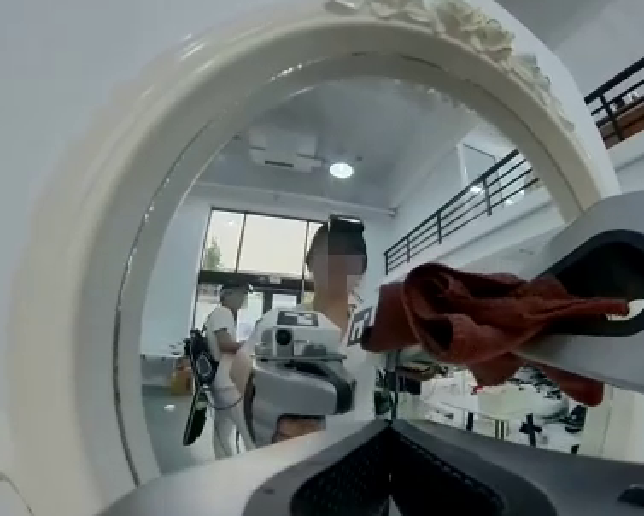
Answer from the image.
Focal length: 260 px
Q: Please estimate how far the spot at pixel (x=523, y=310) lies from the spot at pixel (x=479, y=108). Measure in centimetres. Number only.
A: 28.7
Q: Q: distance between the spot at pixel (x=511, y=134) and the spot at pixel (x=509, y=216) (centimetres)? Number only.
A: 314.8
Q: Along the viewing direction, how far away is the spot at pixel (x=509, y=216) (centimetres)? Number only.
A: 262.5
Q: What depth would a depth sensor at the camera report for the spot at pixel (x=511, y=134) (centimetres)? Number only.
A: 25.2
